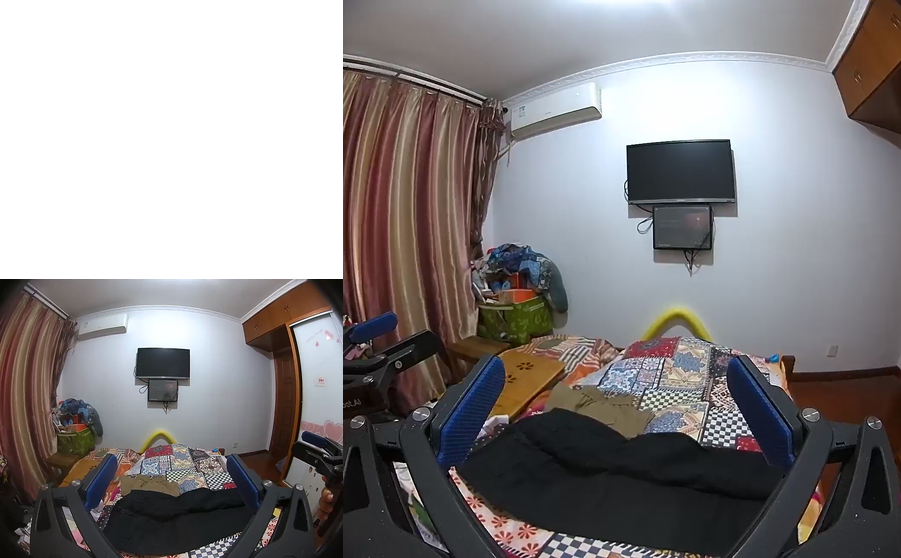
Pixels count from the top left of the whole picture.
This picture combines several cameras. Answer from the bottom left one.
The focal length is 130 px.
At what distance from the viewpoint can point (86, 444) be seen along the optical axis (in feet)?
4.749

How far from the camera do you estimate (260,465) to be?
1673 mm

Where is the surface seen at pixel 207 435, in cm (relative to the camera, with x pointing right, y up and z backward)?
(53.4, -26.7, -193.0)

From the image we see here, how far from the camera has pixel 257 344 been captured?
166.4 cm

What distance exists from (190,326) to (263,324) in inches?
45.39

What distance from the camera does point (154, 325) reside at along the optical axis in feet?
5.238

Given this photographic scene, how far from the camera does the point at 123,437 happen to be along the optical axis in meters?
1.795

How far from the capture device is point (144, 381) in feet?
5.644

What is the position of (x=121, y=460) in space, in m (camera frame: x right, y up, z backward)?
(-0.472, -0.392, -1.128)

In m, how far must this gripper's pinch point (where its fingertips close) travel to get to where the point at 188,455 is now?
0.939

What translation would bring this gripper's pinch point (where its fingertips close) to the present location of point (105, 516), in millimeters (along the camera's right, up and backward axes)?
(-261, -351, -226)

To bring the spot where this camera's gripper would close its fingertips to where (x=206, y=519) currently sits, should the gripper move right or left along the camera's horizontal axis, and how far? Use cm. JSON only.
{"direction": "right", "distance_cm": 13.0}

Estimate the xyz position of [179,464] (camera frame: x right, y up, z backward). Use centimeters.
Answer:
(4.9, -33.9, -90.8)

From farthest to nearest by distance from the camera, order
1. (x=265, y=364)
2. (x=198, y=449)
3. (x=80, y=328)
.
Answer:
(x=265, y=364) → (x=80, y=328) → (x=198, y=449)

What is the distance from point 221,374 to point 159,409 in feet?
3.492

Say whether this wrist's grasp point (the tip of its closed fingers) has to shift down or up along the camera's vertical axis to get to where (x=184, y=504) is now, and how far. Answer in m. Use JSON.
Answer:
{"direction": "down", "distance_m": 0.320}

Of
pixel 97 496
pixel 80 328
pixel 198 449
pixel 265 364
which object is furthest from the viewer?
pixel 265 364

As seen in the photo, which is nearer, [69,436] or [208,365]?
[69,436]

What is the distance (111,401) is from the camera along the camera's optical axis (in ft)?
5.587

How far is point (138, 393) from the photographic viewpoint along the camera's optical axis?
5.697 feet

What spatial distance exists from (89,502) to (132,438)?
1.839 metres

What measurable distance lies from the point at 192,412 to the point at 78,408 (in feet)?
5.243

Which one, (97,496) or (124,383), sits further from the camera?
(124,383)

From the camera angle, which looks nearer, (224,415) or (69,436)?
(69,436)

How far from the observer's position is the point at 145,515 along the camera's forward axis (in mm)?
395

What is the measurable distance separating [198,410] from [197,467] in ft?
3.717

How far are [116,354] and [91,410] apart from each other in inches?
33.83
